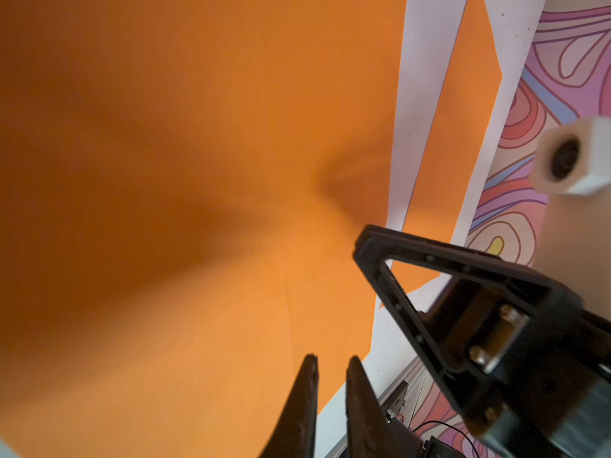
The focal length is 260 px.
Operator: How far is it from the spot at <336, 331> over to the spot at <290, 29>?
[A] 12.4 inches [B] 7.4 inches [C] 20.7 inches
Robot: B
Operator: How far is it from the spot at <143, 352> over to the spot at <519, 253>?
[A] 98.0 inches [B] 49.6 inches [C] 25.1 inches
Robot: C
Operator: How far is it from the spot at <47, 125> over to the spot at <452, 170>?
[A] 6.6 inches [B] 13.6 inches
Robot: B
